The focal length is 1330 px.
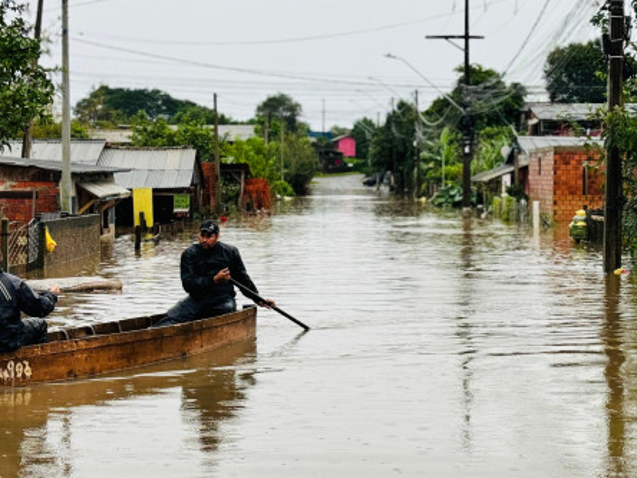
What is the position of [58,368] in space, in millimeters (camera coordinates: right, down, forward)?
(-2734, 1355, 13975)

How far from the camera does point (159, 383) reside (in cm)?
1430

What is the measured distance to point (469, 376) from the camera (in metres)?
15.0

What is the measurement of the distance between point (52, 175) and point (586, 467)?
30.5 meters

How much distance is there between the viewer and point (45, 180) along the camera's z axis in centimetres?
3898

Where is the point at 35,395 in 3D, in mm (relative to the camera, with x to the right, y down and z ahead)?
(-2840, 1567, 13346)

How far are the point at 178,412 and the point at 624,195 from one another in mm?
18952

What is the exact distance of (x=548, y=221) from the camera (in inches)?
2077

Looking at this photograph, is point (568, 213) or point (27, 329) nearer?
point (27, 329)

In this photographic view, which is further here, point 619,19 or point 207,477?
point 619,19

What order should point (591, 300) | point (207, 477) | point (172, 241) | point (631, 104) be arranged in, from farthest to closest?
point (172, 241), point (631, 104), point (591, 300), point (207, 477)

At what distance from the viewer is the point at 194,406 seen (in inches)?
513

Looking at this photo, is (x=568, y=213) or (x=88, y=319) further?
(x=568, y=213)

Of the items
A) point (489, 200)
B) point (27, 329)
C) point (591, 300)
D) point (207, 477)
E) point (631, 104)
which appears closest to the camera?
point (207, 477)

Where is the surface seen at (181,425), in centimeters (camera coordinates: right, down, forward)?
(-124, 168, 1204)

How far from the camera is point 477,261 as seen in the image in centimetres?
3404

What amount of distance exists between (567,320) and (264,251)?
18.7 metres

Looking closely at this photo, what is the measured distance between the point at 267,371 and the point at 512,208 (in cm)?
4592

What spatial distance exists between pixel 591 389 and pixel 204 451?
4.88m

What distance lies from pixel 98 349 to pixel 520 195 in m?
49.2

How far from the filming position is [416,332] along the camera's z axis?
19.2 m

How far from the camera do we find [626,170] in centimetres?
3268

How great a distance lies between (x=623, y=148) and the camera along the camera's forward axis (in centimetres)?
2678
